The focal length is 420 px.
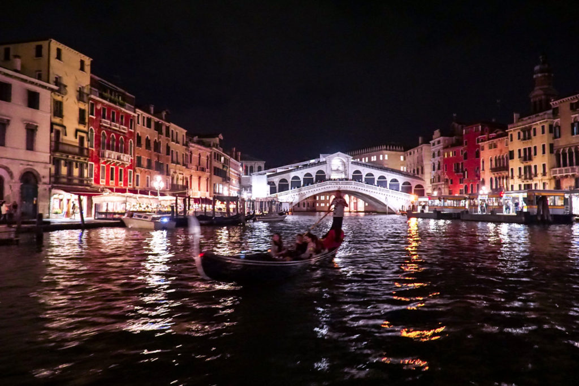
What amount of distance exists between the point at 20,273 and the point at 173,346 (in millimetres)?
6483

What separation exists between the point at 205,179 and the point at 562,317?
48.1 metres

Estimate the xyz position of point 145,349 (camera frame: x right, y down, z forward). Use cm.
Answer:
(-158, 171, 459)

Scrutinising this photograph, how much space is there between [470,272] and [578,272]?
244 cm

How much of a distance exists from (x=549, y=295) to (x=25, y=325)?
809 cm

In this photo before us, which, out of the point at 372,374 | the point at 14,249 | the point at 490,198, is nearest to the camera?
the point at 372,374

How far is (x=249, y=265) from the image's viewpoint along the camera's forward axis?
7.60 m

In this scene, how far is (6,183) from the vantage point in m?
23.2

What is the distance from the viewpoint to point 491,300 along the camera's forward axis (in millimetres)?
6898

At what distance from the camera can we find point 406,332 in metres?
5.24

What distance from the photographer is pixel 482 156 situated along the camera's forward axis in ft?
172

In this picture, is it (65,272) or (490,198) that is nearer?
(65,272)

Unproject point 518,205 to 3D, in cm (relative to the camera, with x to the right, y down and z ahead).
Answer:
(2049, 111, 3762)

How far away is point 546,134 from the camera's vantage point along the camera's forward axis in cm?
4119

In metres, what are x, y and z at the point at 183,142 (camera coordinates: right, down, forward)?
(-11.69, -5.61, 46.28)

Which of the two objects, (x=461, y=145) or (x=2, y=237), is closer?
(x=2, y=237)

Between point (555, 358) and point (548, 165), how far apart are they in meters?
43.1

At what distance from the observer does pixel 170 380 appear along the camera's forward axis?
3830mm

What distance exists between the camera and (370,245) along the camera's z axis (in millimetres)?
16094

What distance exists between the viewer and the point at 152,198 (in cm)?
3138

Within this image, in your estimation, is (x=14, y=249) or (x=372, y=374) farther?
(x=14, y=249)

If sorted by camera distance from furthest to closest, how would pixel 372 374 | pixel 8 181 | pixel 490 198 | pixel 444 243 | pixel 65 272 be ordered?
pixel 490 198 → pixel 8 181 → pixel 444 243 → pixel 65 272 → pixel 372 374

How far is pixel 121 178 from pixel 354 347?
32496 mm
